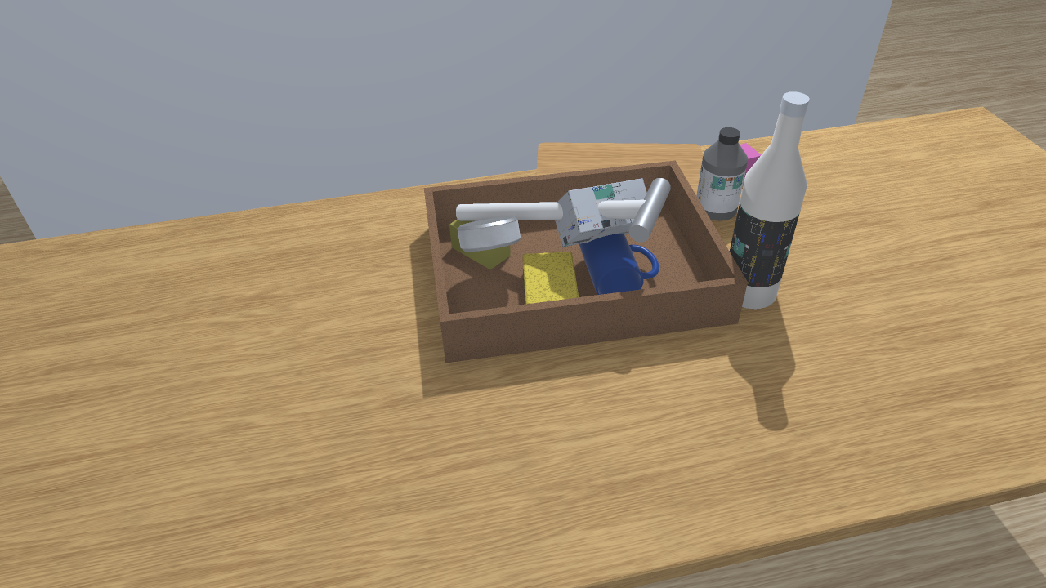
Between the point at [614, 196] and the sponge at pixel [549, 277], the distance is 14.2 centimetres.
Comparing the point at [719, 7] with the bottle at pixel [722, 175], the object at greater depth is the point at [719, 7].
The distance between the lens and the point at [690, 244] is 114.5 centimetres.
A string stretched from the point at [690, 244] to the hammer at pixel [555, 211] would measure 23.5 centimetres.
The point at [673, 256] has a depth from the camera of 113.5 centimetres.
